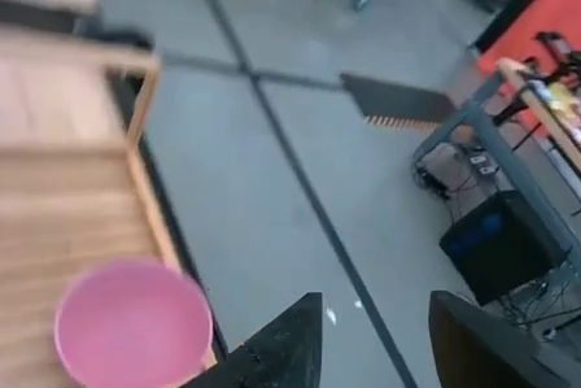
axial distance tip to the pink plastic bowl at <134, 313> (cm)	31.7
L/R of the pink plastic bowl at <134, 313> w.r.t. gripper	left
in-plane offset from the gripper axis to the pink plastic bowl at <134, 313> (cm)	left 23.7, down 19.1
